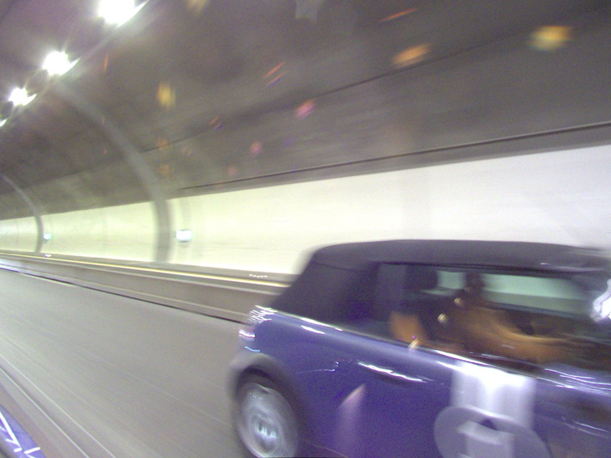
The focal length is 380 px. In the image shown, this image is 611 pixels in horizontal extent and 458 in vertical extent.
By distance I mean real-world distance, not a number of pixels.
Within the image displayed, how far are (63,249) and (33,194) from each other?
5.19 m

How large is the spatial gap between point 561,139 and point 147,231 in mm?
17868

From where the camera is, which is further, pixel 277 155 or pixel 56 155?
pixel 56 155

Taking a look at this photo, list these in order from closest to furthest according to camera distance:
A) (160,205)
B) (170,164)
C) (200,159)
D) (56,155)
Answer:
(200,159) < (170,164) < (160,205) < (56,155)

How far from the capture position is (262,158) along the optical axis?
1289 cm

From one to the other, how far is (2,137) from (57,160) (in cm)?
360

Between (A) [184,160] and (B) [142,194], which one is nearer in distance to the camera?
(A) [184,160]

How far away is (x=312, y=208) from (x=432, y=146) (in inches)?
171

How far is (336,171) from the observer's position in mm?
11314

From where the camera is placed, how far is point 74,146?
19.4m

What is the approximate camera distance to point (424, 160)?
954 centimetres

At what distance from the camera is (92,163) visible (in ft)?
65.7

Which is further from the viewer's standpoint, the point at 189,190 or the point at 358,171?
the point at 189,190

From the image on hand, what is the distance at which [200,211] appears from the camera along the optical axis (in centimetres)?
1634

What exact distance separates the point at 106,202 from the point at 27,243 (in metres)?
17.8

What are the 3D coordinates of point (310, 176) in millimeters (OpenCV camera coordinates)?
(167, -1614, 11952)

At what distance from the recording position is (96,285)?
9.88m

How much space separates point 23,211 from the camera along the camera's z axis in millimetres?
32997

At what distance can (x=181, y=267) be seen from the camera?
636 inches

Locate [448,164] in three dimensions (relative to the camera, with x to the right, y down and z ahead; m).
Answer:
(3.48, -1.52, 9.24)

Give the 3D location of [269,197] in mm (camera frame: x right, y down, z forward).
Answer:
(-1262, -1074, 13436)

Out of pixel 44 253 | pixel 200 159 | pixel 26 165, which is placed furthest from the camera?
pixel 44 253

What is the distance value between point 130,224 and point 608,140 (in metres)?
20.6
